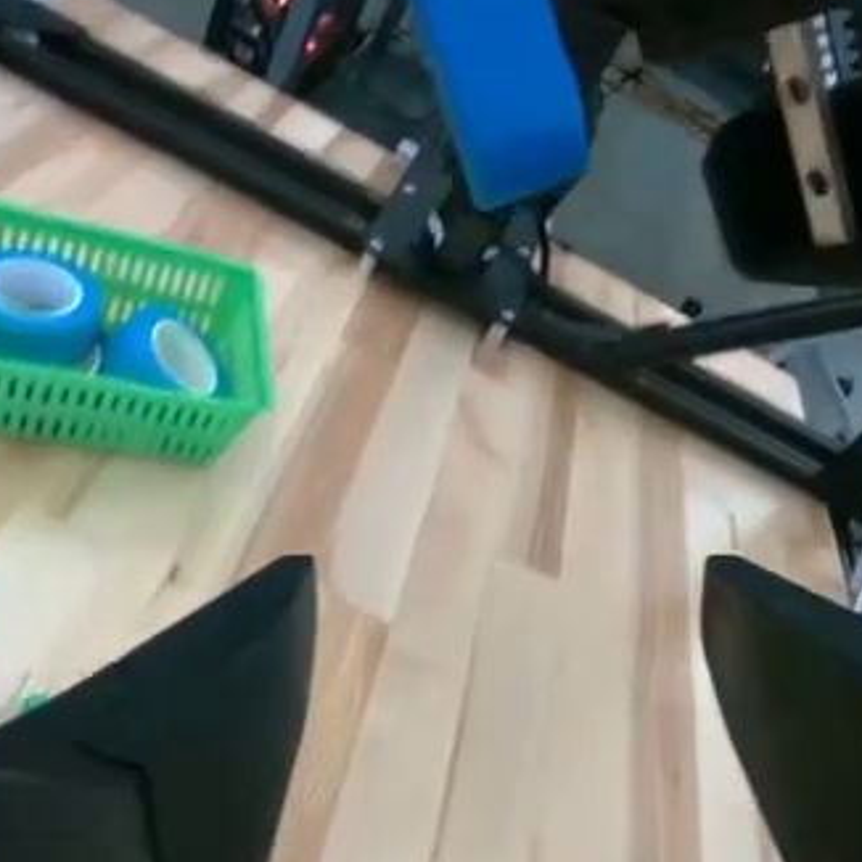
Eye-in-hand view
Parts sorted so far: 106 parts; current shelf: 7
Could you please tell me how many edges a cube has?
12 edges

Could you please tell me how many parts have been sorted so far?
106 parts

Approach-axis distance from fingertips to the green bin seen at (93, 329), please. [cm] Answer in JSON.
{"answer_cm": 29.9}

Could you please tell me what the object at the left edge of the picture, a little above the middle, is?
It is a plastic basket with slotted sides.

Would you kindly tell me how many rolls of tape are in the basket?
Two rolls

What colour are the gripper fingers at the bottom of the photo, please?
The gripper fingers are black.

